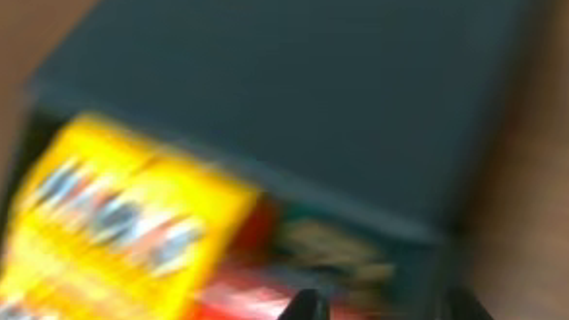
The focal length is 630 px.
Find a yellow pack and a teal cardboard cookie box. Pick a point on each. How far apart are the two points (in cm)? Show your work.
Yellow pack: at (129, 214), depth ≈ 25.5 cm
Teal cardboard cookie box: at (300, 41), depth ≈ 27.6 cm
Offset in the image plane ≈ 9.9 cm
Depth offset = 27.6 - 25.5 = 2.1 cm
Distance = sqrt(offset in the image plane^2 + depth offset^2) = sqrt(9.9^2 + 2.1^2) = 10.1 cm
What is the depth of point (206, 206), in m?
0.248
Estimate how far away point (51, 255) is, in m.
0.259
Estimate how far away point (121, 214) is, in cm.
25.6
